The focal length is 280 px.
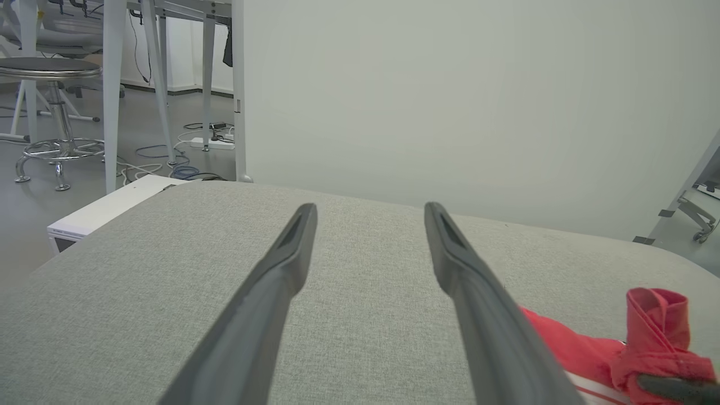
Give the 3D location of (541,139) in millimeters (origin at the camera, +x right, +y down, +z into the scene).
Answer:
(447, -129, 670)

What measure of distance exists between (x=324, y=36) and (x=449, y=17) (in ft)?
0.906

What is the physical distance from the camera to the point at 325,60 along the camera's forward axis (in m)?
0.651

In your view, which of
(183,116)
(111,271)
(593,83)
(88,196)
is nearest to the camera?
(111,271)

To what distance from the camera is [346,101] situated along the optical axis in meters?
0.687

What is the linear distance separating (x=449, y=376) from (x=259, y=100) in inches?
27.90

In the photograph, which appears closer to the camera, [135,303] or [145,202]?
[135,303]

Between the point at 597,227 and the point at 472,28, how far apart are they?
0.642 metres

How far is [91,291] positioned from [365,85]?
1.996ft

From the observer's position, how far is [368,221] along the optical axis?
44.6cm

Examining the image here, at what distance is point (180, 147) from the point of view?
1570 millimetres

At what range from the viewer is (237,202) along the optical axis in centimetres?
44.9

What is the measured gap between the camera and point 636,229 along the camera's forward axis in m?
0.742

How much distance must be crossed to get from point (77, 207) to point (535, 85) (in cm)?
148.1

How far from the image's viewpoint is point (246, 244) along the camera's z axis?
0.352m

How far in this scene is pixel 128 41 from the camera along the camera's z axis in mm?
2378

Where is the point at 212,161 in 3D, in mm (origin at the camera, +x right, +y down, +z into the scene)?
(-786, -165, 1465)

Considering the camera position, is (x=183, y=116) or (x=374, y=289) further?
(x=183, y=116)

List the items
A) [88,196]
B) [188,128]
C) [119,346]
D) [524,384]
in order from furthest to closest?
[188,128] > [88,196] > [119,346] > [524,384]

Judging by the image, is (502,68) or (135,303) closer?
(135,303)

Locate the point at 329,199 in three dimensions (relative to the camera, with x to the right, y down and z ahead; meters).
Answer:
(-0.055, 0.014, 0.506)

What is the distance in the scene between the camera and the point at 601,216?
2.421 feet

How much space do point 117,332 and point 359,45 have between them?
64.4 centimetres
